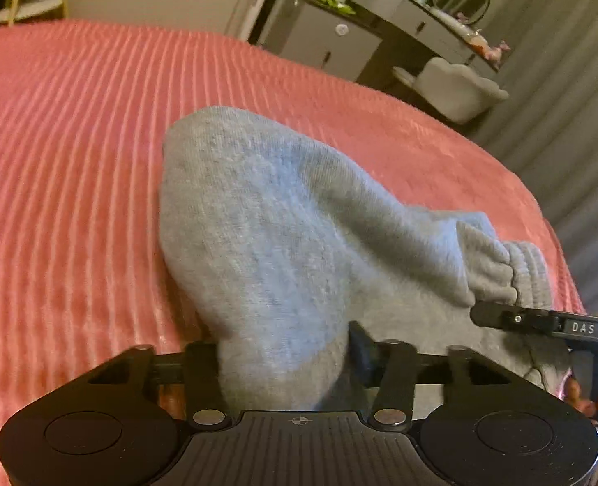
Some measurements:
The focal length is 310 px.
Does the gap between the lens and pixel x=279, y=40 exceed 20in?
yes
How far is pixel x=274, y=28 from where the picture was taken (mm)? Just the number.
1167
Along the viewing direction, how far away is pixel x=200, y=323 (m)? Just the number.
0.148
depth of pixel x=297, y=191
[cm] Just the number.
16.0
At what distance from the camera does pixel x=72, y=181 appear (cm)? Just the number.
15.8
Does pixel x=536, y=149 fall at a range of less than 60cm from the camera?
no
